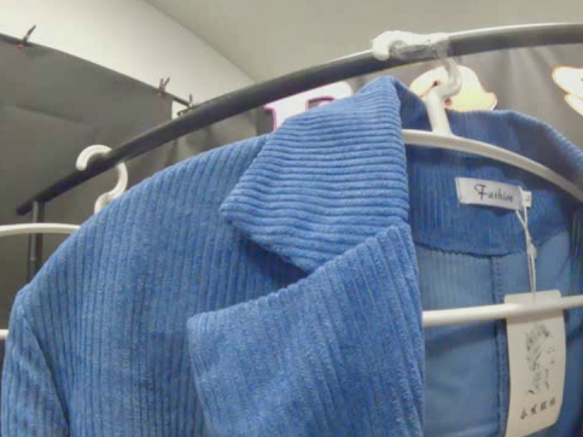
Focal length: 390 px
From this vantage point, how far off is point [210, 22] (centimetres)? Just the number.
212.7
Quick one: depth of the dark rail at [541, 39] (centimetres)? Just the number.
19.0
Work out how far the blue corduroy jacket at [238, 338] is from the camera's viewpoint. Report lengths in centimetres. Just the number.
10.7
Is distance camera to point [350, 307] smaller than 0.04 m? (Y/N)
N.
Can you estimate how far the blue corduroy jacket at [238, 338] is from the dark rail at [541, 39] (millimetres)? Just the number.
268
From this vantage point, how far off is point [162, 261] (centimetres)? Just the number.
13.4
